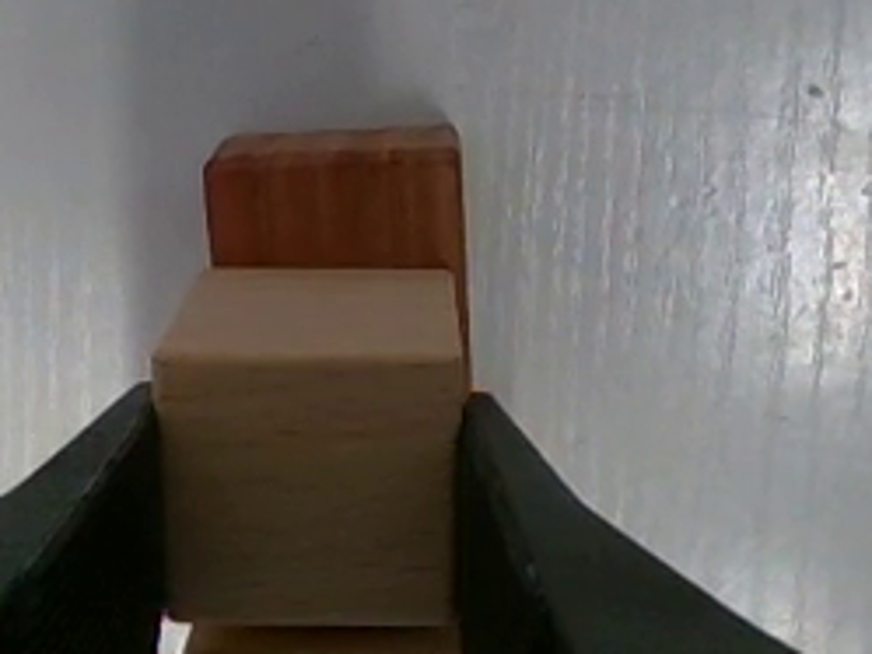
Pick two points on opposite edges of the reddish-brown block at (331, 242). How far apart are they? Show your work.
Real size ≈ 2.9 cm
Edge pixels: (213, 247), (465, 238)
Size in pixels = √((465 − 213)² + (247 − 238)²) = 252 px
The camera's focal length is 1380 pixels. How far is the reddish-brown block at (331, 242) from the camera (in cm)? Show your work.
Distance from the camera = focal length × real size / size in pixels = 1380 × 2.9 / 252 = 15.9 cm
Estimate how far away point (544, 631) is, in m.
0.083
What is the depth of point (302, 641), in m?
0.140
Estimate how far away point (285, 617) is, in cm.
13.5
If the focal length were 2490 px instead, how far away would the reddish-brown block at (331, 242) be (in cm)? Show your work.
Distance from the camera = focal length × real size / size in pixels = 2490 × 2.9 / 252 = 28.7 cm
